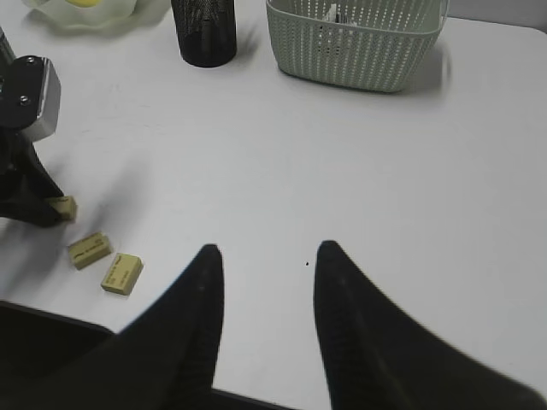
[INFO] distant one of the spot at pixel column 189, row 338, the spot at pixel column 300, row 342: the spot at pixel column 300, row 342
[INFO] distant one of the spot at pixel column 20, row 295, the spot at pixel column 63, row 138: the spot at pixel column 63, row 138
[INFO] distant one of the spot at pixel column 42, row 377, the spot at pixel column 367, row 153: the spot at pixel column 367, row 153
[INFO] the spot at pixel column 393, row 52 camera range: 44 cm
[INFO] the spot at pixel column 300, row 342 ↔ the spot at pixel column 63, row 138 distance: 33 cm
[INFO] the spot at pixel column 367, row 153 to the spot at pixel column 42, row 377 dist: 35 cm
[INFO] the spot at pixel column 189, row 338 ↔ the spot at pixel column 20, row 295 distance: 34 cm
